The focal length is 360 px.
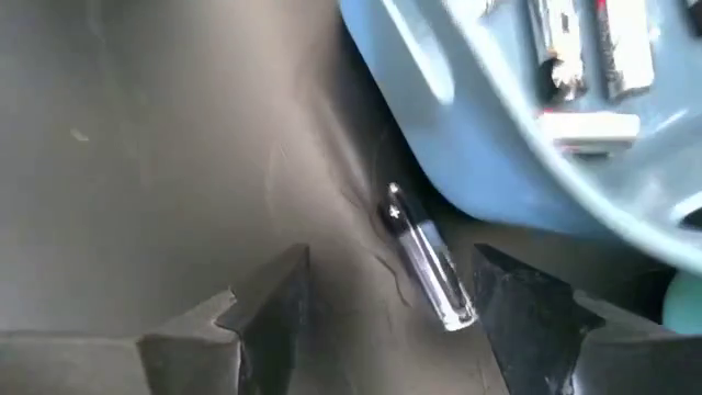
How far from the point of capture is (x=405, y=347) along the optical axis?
0.118m

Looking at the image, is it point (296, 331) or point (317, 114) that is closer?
point (296, 331)

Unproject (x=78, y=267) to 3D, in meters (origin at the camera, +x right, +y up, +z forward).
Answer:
(-0.088, -0.022, 0.114)

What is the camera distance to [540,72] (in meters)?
0.135

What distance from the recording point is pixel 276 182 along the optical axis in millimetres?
124

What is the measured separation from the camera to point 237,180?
0.123m

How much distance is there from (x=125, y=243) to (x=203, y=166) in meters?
0.035

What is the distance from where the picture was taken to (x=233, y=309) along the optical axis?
0.066m

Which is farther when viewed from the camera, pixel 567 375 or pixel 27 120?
pixel 27 120

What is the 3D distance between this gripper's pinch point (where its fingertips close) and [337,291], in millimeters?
22

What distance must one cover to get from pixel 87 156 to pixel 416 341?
0.419 feet

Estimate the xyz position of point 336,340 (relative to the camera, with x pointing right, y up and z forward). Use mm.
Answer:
(-5, -46, 117)

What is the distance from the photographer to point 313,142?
0.127 meters

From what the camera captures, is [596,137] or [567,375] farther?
[596,137]

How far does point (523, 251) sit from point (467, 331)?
1.37 inches

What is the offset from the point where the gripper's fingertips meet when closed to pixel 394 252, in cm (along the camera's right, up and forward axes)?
(0.4, 0.0, 1.4)

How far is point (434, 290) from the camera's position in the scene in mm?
121

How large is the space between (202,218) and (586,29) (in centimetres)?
16.3

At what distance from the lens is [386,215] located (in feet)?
0.409

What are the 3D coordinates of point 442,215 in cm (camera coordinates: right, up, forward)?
(3.2, -0.6, 12.6)

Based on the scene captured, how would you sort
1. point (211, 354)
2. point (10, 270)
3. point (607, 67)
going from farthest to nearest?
1. point (607, 67)
2. point (10, 270)
3. point (211, 354)

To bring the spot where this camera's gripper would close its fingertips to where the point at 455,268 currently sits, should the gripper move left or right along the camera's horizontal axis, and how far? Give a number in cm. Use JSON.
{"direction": "right", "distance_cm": 2.5}

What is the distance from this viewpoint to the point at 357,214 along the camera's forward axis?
12.4 cm

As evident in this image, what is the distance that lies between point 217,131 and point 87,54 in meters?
0.055

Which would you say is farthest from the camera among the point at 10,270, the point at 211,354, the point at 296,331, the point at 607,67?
the point at 607,67

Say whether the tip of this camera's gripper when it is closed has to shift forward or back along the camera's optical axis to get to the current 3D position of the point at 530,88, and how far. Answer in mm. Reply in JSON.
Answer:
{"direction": "forward", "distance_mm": 25}
